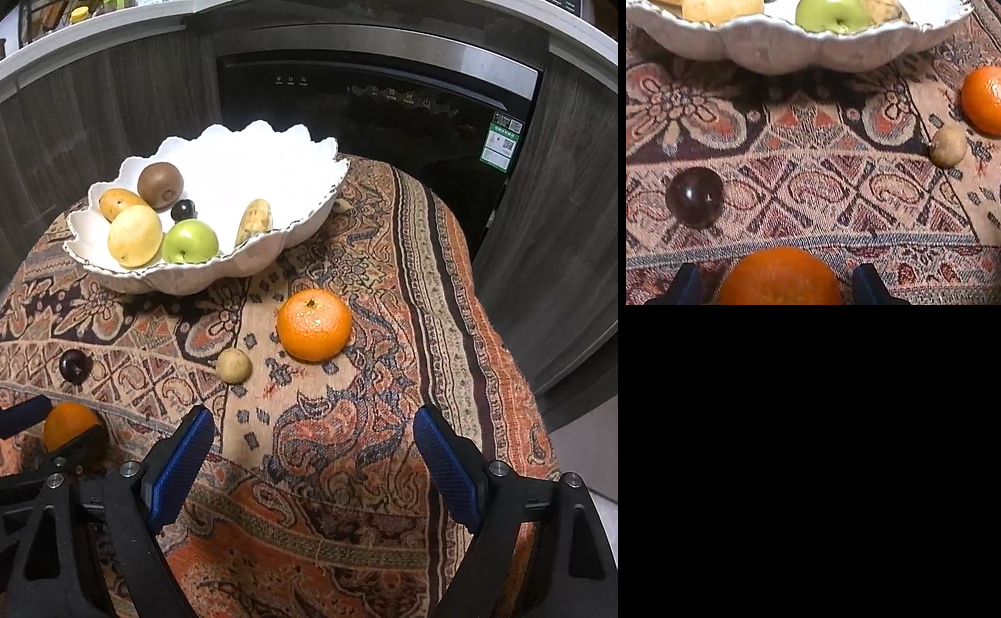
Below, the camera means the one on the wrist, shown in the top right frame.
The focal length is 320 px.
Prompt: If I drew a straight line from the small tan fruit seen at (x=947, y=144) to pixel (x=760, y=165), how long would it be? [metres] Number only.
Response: 0.103

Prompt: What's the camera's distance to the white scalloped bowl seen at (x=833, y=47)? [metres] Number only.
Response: 0.149

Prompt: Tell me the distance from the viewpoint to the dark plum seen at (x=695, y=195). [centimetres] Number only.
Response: 13.2

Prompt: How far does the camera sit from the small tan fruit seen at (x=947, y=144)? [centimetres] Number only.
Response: 16.7

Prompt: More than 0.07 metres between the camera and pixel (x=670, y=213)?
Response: Yes.

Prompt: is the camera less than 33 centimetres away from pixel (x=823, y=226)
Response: Yes.

